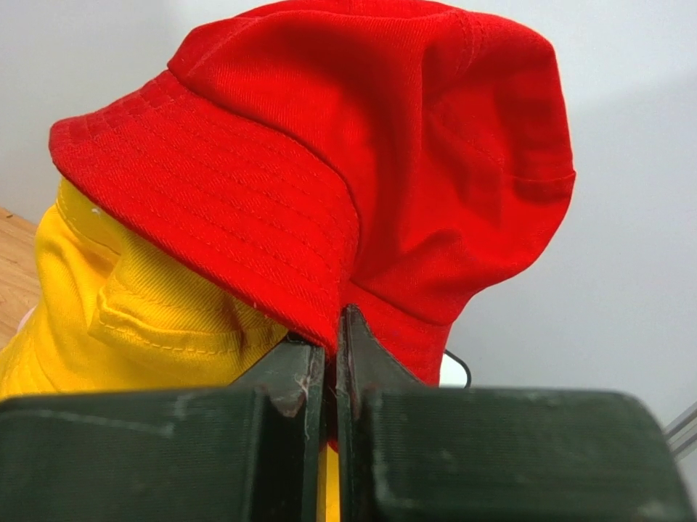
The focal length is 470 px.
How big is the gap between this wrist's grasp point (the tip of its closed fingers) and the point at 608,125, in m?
0.535

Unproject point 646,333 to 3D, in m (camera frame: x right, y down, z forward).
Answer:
(0.410, 0.099, 0.649)

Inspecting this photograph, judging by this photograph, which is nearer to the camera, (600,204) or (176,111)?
(176,111)

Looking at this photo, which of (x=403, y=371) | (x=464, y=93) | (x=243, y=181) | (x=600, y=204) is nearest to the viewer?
(x=403, y=371)

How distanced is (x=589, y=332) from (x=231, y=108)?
656 mm

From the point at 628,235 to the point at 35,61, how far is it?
2.720 ft

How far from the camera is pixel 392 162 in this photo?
0.514ft

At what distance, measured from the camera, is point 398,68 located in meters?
0.140

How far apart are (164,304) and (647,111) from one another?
1.948 feet

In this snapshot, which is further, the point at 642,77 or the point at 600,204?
the point at 600,204

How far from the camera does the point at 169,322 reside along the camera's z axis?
5.19 inches

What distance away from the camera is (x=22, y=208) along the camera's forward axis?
74.2cm

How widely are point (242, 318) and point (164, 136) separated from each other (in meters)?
0.060

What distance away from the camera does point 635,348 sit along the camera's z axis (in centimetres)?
66.1

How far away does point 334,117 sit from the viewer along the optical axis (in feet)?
0.490

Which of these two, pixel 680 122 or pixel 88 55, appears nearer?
pixel 680 122

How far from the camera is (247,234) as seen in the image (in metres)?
0.123

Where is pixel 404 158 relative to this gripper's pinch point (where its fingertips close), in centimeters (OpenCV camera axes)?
(2.3, -5.1, 0.6)

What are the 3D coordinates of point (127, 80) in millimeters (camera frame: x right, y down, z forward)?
(-300, -246, 621)

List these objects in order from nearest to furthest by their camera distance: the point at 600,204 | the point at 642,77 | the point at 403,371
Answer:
the point at 403,371, the point at 642,77, the point at 600,204

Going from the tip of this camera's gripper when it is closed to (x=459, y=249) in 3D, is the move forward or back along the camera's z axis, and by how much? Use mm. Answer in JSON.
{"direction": "forward", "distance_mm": 29}

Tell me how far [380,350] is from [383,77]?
0.085 metres

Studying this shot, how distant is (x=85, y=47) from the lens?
611mm

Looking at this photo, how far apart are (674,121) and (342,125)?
54.9 centimetres

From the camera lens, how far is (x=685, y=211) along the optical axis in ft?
1.883

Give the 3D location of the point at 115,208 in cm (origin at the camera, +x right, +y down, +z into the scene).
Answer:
(-6.2, -1.4, 12.2)

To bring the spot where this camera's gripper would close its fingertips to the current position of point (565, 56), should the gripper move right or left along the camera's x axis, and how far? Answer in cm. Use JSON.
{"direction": "right", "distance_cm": 25.0}
